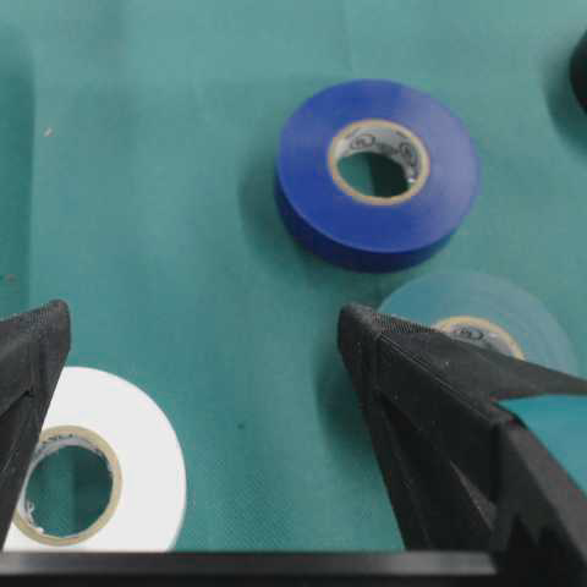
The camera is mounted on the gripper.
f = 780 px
object width the blue tape near [365, 232] (centimetres):
7.3
camera-to-blue tape near [365, 232] distance (centimetres):
27.5
distance between the blue tape near [365, 232] and the white tape roll near [99, 412] (centimetres):
11.2
the white tape roll observed depth (centimetres):
24.9
